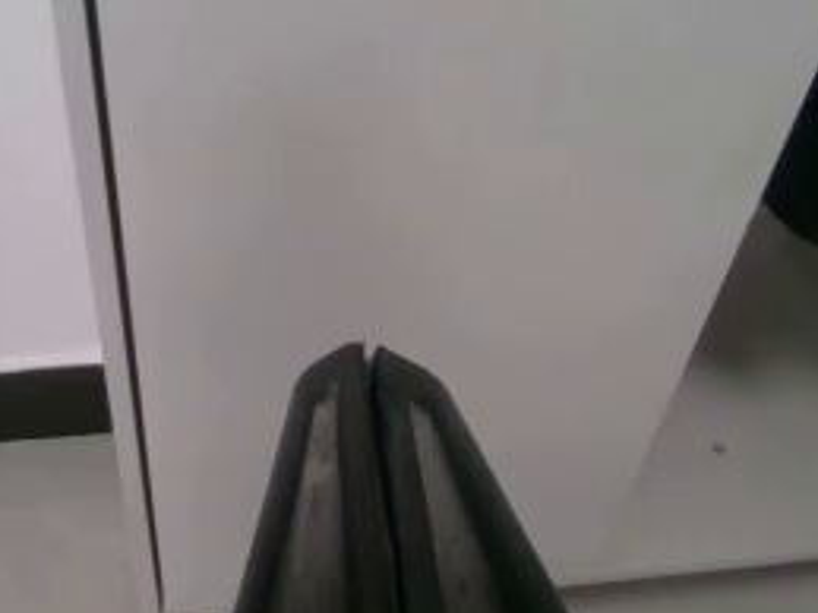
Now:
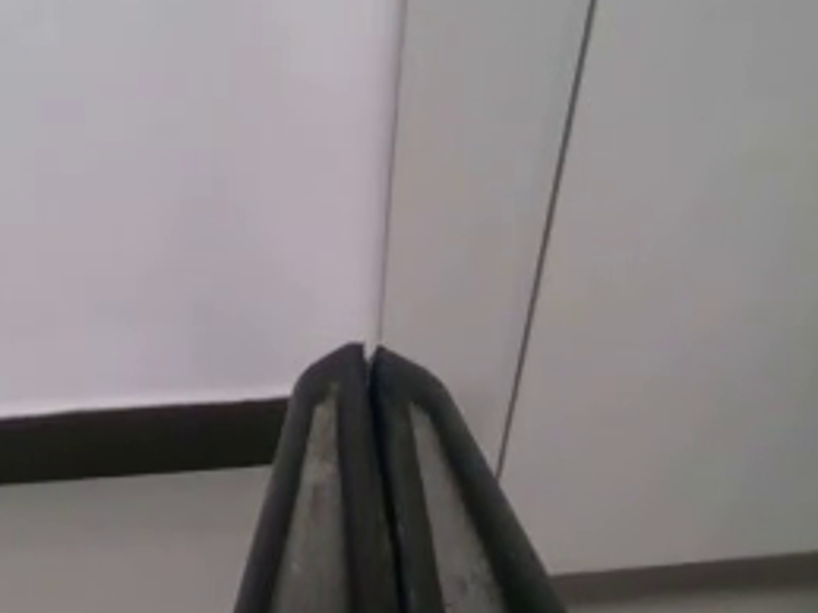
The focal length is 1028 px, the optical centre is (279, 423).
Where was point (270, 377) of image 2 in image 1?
[12, 349]
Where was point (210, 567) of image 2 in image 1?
out of view
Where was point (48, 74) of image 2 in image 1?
out of view
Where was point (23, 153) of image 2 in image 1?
out of view
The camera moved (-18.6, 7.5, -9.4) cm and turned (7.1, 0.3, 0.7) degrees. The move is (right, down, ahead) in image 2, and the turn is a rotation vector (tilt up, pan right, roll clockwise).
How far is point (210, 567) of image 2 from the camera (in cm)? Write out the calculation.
In image 1: out of view, so can't triangulate
Depth by eye ≈ 77.2 cm
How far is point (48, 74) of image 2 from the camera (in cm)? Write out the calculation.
In image 1: out of view, so can't triangulate
Depth by eye ≈ 63.8 cm
